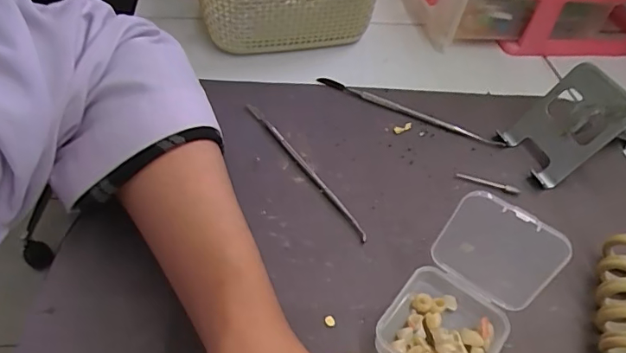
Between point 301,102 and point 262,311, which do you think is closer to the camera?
point 262,311

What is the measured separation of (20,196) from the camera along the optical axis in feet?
0.833

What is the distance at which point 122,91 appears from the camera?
0.269m

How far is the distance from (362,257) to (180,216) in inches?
4.55

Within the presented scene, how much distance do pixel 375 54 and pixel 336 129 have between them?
0.123 meters

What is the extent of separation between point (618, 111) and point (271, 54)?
0.275 m

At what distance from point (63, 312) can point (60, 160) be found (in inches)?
3.33

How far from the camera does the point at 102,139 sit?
262 mm

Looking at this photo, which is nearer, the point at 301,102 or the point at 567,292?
the point at 567,292

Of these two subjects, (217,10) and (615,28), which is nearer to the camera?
(217,10)

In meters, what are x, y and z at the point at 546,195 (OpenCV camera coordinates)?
(0.166, 0.013, 0.343)

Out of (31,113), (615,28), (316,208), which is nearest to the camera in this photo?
(31,113)

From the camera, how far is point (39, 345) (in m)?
0.237

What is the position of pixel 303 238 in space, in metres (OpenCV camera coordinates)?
(-0.006, 0.038, 0.299)

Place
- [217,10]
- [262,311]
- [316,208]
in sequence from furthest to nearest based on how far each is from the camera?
1. [217,10]
2. [316,208]
3. [262,311]

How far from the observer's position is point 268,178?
332mm

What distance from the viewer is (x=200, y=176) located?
0.249 meters

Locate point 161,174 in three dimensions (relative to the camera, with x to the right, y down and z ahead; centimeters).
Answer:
(-7.9, -0.1, 25.2)

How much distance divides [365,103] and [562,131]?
0.148 meters

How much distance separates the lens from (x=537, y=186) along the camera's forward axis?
0.349m

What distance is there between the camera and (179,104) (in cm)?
27.3

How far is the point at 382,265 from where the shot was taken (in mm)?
292

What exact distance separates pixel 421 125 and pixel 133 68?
21.6cm
